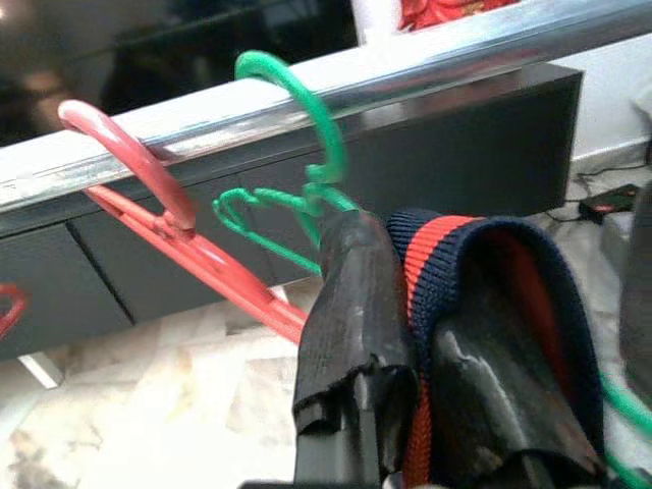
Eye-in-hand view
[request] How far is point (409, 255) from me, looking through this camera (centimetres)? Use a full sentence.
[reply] Measured from the camera, point (409, 255) is 7.1 centimetres away.
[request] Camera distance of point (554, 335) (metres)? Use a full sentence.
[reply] Looking through the camera, point (554, 335) is about 0.068 metres away.
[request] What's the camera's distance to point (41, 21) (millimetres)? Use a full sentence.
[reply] The z-distance from the camera to point (41, 21) is 874 millimetres.
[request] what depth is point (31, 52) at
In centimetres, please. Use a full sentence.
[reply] In camera coordinates, point (31, 52) has a depth of 90.3 centimetres.
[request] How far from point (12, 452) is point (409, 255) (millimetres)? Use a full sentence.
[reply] In the real scene, point (409, 255) and point (12, 452) are separated by 1356 millimetres, point to point.
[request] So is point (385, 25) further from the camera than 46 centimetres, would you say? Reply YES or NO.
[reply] YES.
